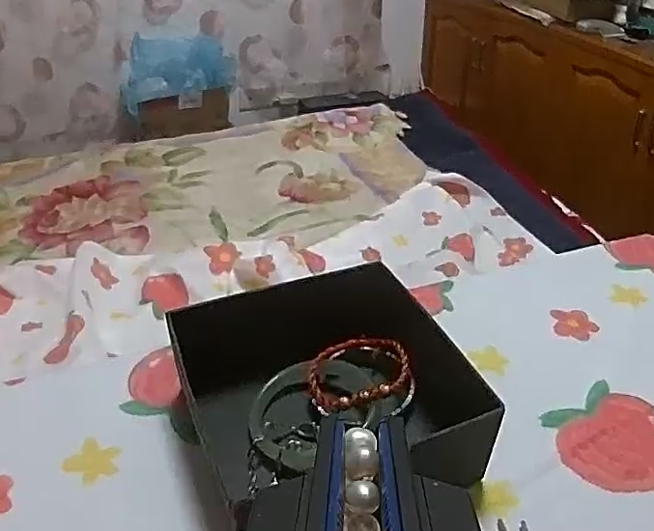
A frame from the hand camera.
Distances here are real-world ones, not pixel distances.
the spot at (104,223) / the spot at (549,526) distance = 38.8 inches.
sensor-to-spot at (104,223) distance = 41.9 inches.
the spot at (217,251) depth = 35.6 inches.
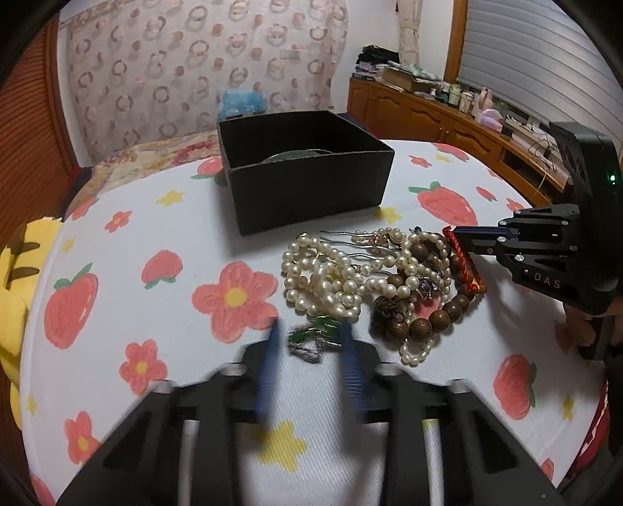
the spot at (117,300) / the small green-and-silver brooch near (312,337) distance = 5.6 inches.
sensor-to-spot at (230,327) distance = 5.1 inches.
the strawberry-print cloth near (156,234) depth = 6.9 inches.
